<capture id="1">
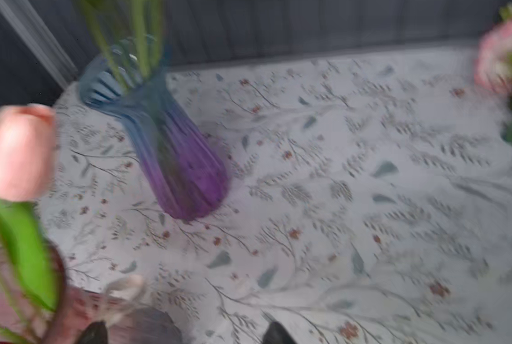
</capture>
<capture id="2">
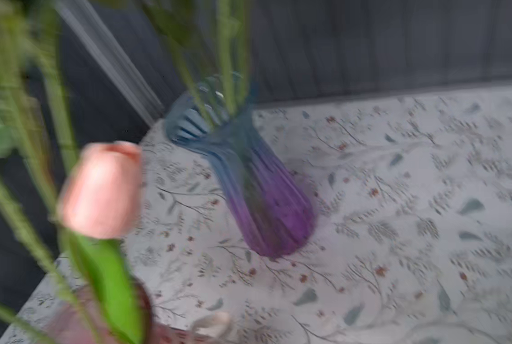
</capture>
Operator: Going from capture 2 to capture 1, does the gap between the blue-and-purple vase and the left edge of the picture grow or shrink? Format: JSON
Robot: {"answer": "shrink"}
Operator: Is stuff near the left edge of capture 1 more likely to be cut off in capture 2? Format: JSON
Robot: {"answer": "no"}
